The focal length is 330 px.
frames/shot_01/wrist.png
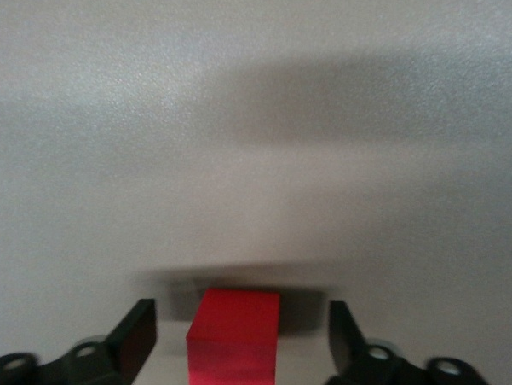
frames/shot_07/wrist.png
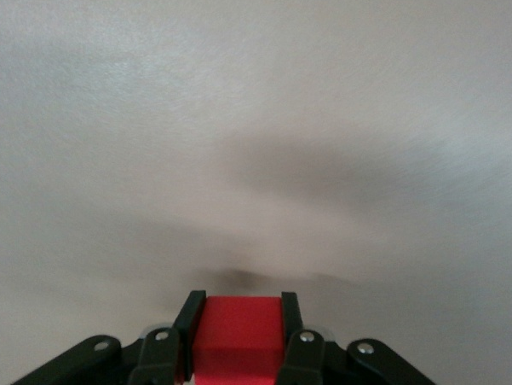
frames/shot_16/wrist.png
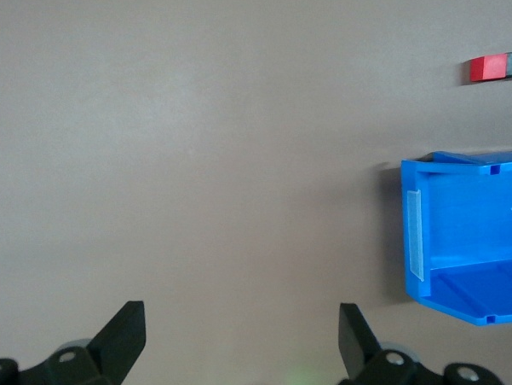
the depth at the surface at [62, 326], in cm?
~67.0 centimeters
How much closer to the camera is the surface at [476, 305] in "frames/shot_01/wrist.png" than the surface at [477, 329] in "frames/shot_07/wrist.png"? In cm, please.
4.1 centimeters
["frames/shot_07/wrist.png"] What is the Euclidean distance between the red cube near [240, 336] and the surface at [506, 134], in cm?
~16.1 centimeters
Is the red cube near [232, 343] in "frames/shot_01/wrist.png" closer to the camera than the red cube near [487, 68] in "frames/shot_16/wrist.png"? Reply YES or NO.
YES
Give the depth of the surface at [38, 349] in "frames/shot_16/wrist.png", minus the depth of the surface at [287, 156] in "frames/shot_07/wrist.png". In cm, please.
50.9 centimeters
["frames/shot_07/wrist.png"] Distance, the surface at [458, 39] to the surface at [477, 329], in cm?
~15.9 centimeters
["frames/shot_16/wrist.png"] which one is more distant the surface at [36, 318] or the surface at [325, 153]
The surface at [36, 318]
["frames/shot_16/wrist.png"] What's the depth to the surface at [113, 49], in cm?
~55.7 centimeters
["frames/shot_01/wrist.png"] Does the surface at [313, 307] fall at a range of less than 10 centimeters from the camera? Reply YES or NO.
NO
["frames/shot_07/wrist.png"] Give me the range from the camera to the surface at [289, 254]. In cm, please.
~18.6 centimeters
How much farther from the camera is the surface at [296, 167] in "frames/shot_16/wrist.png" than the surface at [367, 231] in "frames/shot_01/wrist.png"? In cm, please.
44.3 centimeters
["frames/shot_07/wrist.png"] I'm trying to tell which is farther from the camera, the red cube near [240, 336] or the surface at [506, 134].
The surface at [506, 134]
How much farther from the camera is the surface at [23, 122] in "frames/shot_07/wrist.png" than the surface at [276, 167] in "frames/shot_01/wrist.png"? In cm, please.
4.6 centimeters
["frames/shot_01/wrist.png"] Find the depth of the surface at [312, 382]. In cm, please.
~16.5 centimeters
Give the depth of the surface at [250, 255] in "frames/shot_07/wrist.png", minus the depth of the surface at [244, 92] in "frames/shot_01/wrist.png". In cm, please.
5.8 centimeters
